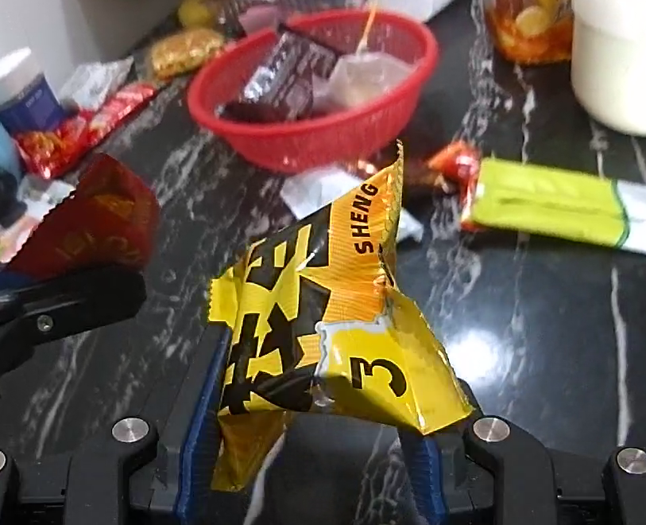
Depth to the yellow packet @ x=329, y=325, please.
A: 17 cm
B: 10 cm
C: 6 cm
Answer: B
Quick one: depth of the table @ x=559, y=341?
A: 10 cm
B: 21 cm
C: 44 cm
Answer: B
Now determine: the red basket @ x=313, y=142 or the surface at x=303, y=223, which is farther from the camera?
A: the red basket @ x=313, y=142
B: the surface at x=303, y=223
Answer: A
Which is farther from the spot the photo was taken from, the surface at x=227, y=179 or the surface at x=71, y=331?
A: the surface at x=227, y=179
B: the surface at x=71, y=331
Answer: A
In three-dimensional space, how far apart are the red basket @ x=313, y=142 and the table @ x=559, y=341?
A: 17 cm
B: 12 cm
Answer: A
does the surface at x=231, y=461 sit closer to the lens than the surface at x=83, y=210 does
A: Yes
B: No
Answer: A
